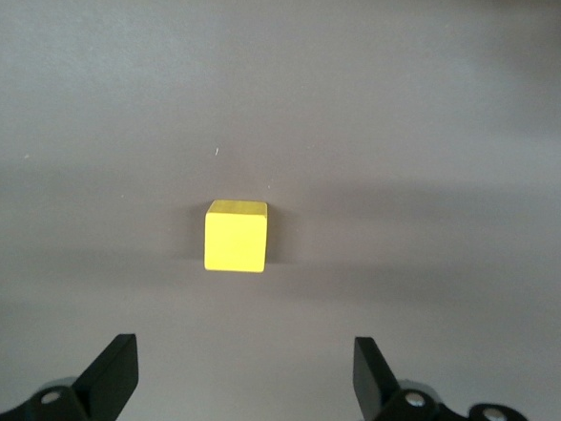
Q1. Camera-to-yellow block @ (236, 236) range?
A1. roughly 11.8 in

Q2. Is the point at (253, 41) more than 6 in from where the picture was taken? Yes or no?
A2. yes

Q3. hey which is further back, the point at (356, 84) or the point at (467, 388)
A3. the point at (467, 388)

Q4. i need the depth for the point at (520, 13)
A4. roughly 11.9 in

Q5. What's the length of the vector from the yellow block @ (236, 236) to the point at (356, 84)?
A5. roughly 6.4 in

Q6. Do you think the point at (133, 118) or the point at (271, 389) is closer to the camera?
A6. the point at (133, 118)

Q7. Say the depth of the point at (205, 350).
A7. roughly 14.9 in

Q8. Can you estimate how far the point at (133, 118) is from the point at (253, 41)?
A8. roughly 4.9 in

